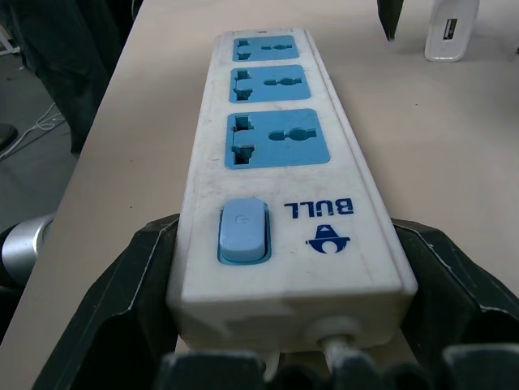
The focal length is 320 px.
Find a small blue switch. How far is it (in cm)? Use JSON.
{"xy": [242, 240], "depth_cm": 6.9}
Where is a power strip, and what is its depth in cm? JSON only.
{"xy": [289, 262], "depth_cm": 6.9}
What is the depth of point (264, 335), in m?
0.073
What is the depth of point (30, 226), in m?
0.282
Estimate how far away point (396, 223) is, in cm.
8.2
